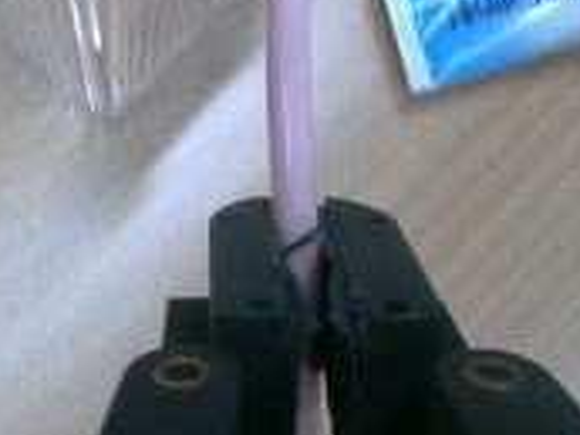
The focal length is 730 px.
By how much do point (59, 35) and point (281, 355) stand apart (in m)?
0.124

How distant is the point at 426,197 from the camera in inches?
9.60

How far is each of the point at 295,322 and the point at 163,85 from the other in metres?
0.159

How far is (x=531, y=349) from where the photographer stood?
9.38 inches

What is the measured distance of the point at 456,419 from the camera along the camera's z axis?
0.072 metres

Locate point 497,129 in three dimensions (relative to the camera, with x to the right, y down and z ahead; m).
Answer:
(0.070, -0.029, 0.255)

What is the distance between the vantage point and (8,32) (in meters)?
0.204

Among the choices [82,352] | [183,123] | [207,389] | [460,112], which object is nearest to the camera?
[207,389]

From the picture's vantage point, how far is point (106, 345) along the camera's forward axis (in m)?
0.212

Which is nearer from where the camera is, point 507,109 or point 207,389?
point 207,389

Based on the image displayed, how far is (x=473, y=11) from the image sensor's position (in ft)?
0.807

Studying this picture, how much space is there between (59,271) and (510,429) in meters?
0.171

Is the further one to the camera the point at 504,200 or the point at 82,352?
the point at 504,200

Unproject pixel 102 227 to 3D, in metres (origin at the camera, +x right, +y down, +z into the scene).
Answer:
(-0.057, 0.003, 0.220)

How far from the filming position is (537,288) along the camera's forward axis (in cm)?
24.4

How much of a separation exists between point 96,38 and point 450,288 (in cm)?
13.4

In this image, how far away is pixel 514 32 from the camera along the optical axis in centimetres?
24.8

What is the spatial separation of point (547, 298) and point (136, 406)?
7.86 inches

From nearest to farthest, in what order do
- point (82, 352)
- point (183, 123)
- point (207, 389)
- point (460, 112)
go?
1. point (207, 389)
2. point (82, 352)
3. point (183, 123)
4. point (460, 112)

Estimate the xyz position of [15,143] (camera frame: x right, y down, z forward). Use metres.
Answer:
(-0.084, -0.022, 0.221)

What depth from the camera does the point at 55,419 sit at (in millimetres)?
204

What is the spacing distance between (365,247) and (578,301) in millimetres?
169
